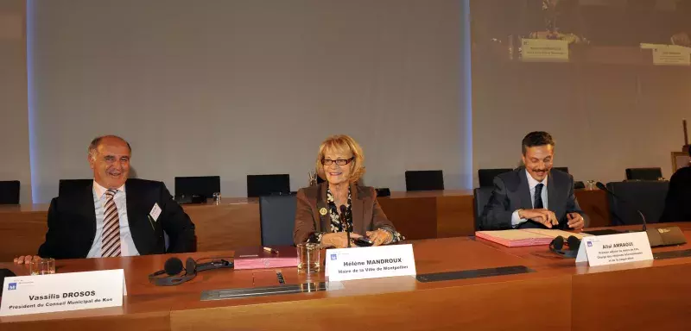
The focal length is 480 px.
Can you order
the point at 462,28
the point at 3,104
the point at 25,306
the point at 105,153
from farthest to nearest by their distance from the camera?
1. the point at 462,28
2. the point at 3,104
3. the point at 105,153
4. the point at 25,306

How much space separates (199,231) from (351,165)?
182cm

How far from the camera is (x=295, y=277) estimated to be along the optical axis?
161 centimetres

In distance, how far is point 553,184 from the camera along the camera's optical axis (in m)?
2.73

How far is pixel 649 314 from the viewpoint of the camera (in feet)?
5.31

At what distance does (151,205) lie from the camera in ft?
8.20

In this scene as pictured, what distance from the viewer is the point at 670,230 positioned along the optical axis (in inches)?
82.8

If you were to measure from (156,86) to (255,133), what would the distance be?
47.0 inches

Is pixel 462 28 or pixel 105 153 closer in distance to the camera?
pixel 105 153

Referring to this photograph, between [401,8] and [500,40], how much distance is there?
1.33m

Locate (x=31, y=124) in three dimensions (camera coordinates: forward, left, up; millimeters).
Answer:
(5125, 3357, 439)

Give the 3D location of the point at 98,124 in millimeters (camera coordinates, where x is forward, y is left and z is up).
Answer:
(5227, 2698, 447)

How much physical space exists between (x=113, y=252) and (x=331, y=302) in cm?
154

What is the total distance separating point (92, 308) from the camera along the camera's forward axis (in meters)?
1.29

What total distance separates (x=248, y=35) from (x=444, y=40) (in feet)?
7.92

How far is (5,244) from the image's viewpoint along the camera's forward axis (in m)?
3.46

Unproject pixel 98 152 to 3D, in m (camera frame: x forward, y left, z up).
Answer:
(2.47, 1.27, 0.07)

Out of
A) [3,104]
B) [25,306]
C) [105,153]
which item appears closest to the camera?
[25,306]

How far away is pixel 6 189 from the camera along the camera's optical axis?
14.4ft

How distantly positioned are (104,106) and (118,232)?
3336 millimetres

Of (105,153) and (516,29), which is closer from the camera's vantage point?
(105,153)

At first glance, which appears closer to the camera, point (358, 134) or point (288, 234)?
point (288, 234)

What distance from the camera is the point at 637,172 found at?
578 centimetres
